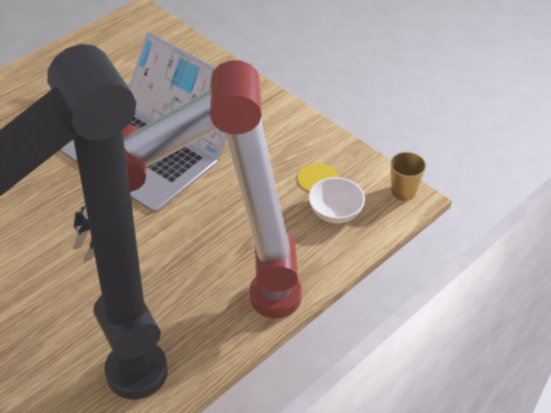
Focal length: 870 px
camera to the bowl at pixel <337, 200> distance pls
2.07 m
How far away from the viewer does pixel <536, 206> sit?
1.27 m
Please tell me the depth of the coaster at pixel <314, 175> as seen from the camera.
2.13 m
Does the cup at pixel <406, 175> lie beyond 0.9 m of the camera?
yep
